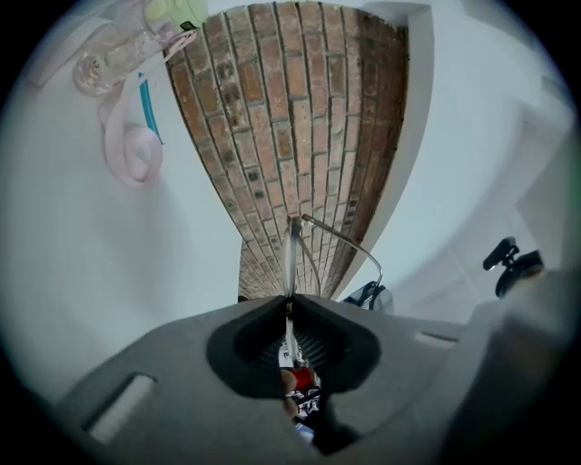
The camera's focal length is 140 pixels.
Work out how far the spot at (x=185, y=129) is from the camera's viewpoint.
About 10.7 in.

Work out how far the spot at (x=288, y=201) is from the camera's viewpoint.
About 21.6 in.

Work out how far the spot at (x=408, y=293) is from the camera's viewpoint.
About 42.5 in.

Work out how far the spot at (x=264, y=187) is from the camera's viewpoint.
About 19.0 in.

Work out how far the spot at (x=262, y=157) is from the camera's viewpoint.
About 15.8 in.

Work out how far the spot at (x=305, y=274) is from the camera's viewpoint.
About 47.6 in.

